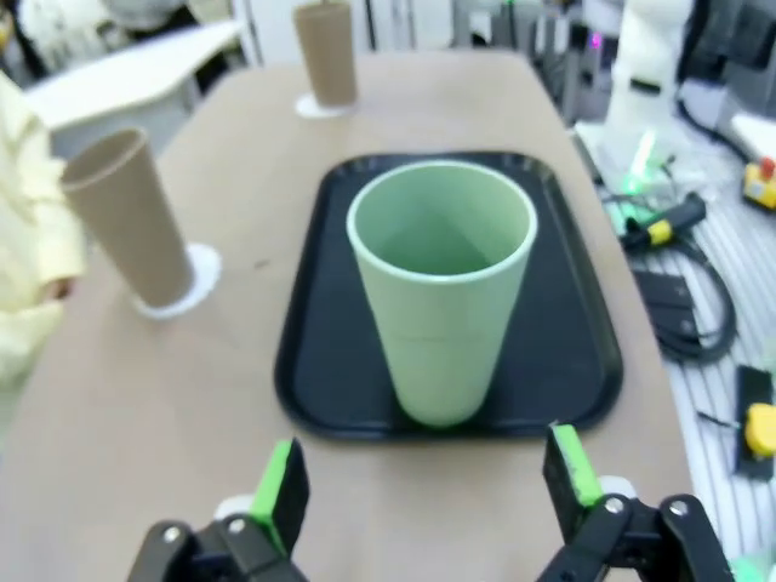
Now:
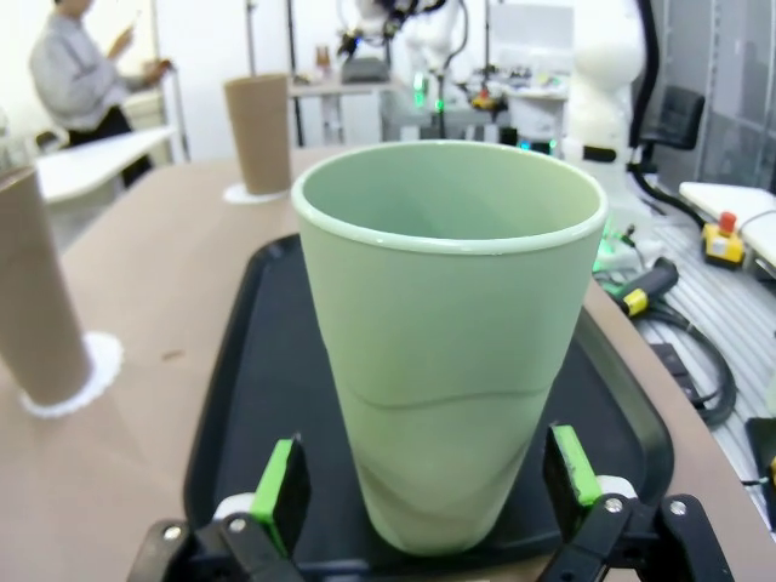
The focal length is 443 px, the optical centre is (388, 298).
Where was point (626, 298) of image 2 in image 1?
[650, 228]
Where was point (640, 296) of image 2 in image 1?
[664, 228]
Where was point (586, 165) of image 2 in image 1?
[631, 97]
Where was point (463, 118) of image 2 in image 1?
[533, 9]
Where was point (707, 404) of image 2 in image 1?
[703, 341]
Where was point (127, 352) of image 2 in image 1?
[224, 261]
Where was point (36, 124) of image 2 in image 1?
[95, 15]
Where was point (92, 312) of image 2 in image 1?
[191, 225]
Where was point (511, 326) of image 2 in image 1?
[458, 316]
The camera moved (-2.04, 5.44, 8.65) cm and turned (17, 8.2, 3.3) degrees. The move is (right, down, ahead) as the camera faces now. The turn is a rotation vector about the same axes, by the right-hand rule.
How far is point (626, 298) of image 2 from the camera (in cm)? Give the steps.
Same point in image 1: (650, 228)
Lens distortion: too large to triangulate
Depth by eye ≈ 52.9 cm
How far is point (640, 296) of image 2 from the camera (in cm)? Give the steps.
Same point in image 1: (664, 228)
Lens distortion: too large to triangulate
Depth by eye ≈ 53.3 cm
